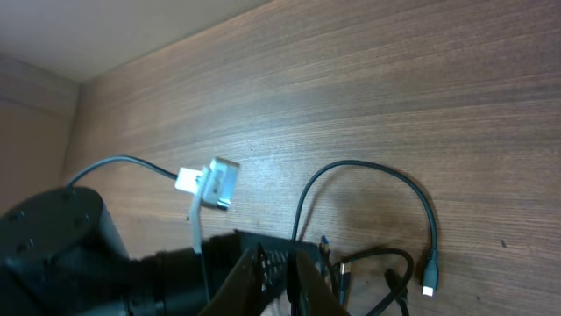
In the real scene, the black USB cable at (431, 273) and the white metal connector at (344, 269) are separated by 9.2 cm, point to point.
